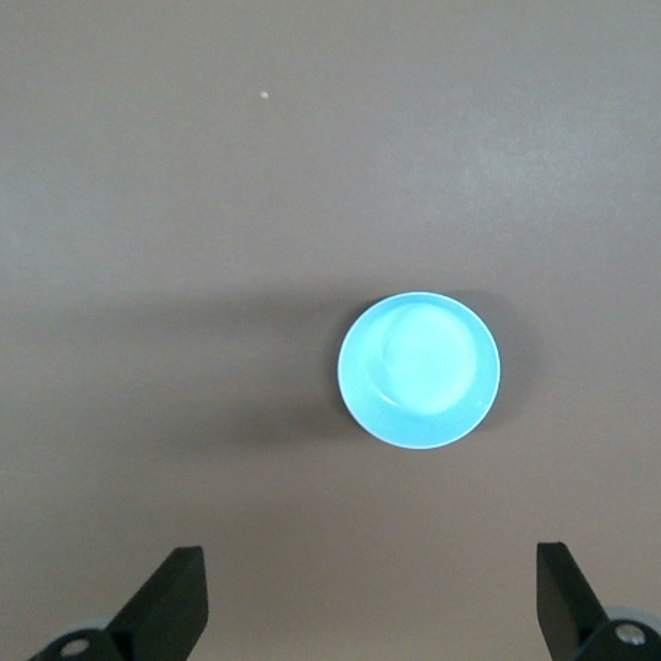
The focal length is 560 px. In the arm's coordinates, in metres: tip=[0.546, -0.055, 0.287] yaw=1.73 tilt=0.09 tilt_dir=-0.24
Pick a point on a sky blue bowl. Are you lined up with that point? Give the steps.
Sky blue bowl: at (420, 356)
Going straight down, the gripper lands at: (405, 352)
Offset right in the picture ≈ 0.013 m
Offset up in the picture ≈ -0.004 m
Picture right, in the arm's axes = (cos(yaw), sin(yaw)) = (cos(1.73), sin(1.73)) = (-0.159, 0.987)
Picture up, in the arm's axes = (-sin(yaw), cos(yaw)) = (-0.987, -0.159)
Move = offset right × picture right + offset up × picture up = 0.013 × (-0.159, 0.987) + (-0.004) × (-0.987, -0.159) = (0.002, 0.013) m
Target = tip + move = (0.546, -0.055) + (0.002, 0.013) = (0.548, -0.042) m
Length of the move = √(0.002² + 0.013²) = 0.013 m
Lined up (within 0.02 m)? 0.013 < 0.02, so yes
